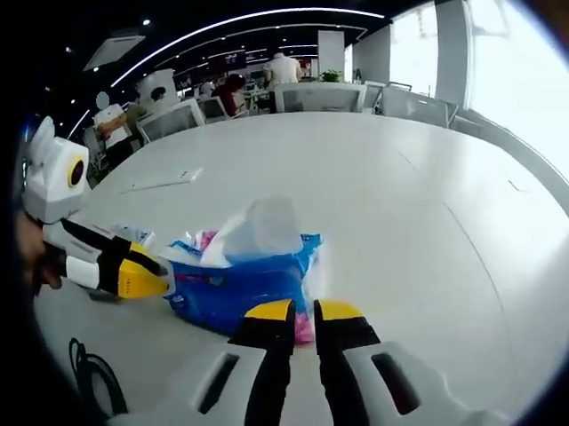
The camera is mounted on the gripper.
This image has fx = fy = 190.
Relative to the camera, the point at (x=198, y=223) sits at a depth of 0.245 meters.
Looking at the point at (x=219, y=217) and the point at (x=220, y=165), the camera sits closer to the point at (x=219, y=217).
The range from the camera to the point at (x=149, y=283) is 0.115 meters.
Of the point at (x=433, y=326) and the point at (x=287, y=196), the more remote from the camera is the point at (x=287, y=196).
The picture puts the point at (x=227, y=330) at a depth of 0.121 meters.
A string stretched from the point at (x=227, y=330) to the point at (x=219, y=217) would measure 0.168 meters.
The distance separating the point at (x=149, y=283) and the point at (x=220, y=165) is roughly 0.324 meters.
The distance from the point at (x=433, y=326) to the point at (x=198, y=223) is 0.317 meters.
